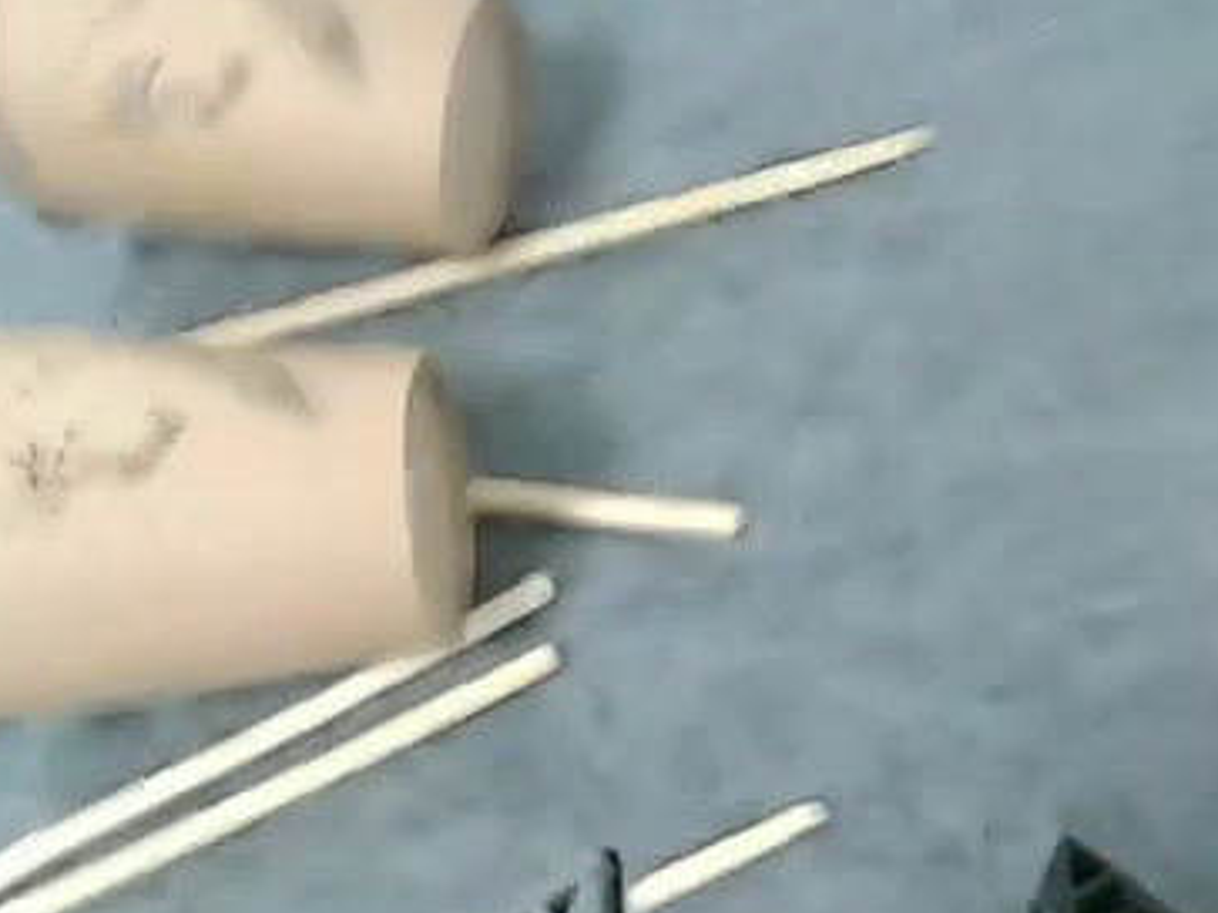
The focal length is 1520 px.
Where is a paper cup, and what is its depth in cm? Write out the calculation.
Location: (85, 521)
Endpoints: (127, 342), (176, 691)
Size in the image = sqrt((176 - 127)^2 + (691 - 342)^2) = 352 px
Actual size: about 5.3 cm
Distance from the camera = focal length * actual size / size in the image = 1520 * 5.3 / 352 = 22.9 cm
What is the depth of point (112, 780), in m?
0.269
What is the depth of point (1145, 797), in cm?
25.1
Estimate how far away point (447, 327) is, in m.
0.278
